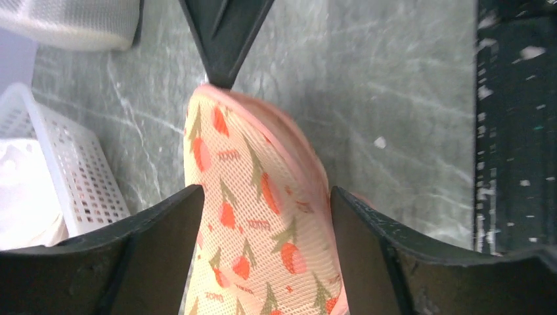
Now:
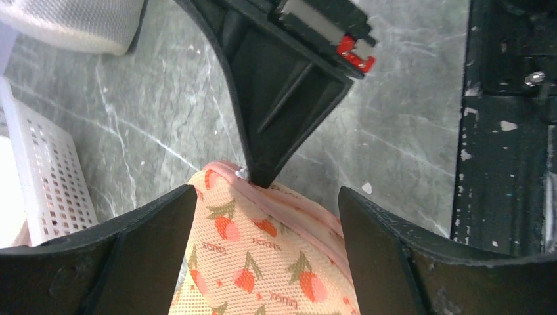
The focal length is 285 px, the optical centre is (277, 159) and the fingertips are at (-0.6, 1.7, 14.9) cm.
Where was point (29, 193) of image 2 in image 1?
[60, 186]
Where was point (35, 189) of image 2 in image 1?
[65, 182]
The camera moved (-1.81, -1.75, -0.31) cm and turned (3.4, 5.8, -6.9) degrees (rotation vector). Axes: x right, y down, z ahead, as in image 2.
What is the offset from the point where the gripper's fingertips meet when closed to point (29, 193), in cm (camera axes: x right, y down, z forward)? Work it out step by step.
Match in image 1: (60, 186)
Lens distortion: small
Without the rotation = (60, 186) rotated by (-3.4, -5.8, 6.9) degrees = (6, 176)
Disparity in x = 6 - 29 = -23 px
Pixels from centre = 6 - 277 = -271 px
Depth = (focal length × move right - pixels from centre × move ahead) / disparity = (285 × (-1.81) - (-271) × (-0.31)) / (-23) = (-515.85 - 84.01) / (-23) = -599.86 / (-23) = 26.1 cm
Right of the camera ≈ -23.1 cm
Down from the camera ≈ 3.2 cm
Offset = (right, down, depth) - fingertips = (-23.1, 3.2, 26.1) - (-0.6, 1.7, 14.9) = (-22.5, 1.5, 11.2) cm
Would closing now pinch that exact spot? no
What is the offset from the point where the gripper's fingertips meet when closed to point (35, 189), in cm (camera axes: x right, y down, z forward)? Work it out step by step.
Match in image 1: (65, 182)
Lens distortion: small
Without the rotation = (65, 182) rotated by (-3.4, -5.8, 6.9) degrees = (13, 172)
Disparity in x = 13 - 35 = -22 px
Pixels from centre = 13 - 277 = -264 px
Depth = (focal length × move right - pixels from centre × move ahead) / disparity = (285 × (-1.81) - (-264) × (-0.31)) / (-22) = (-515.85 - 81.84) / (-22) = -597.69 / (-22) = 27.2 cm
Right of the camera ≈ -23.6 cm
Down from the camera ≈ 2.9 cm
Offset = (right, down, depth) - fingertips = (-23.6, 2.9, 27.2) - (-0.6, 1.7, 14.9) = (-23.0, 1.2, 12.3) cm
Would closing now pinch that exact spot? no
